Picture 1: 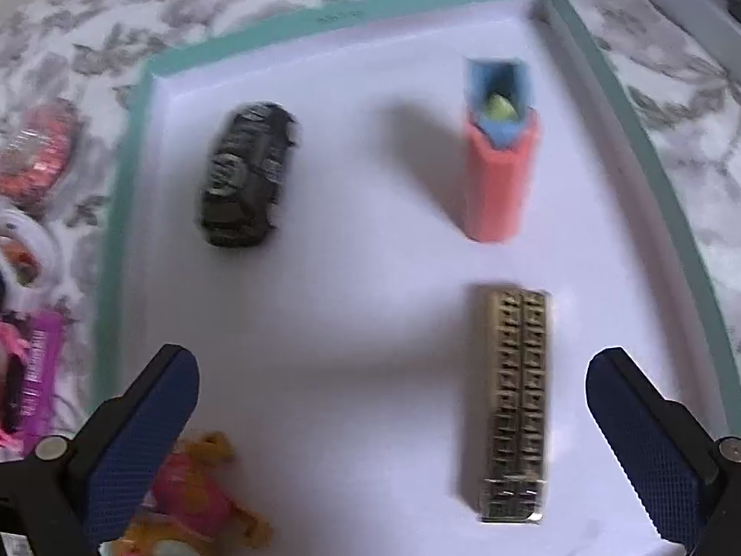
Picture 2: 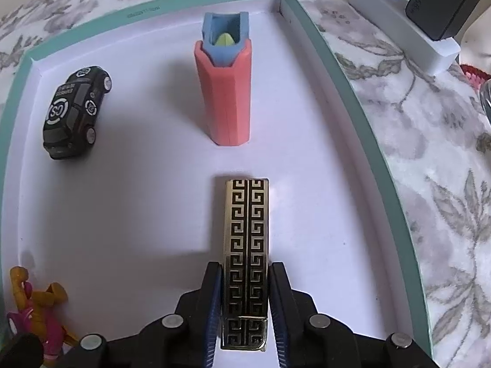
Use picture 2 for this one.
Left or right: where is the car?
left
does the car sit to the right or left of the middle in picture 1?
left
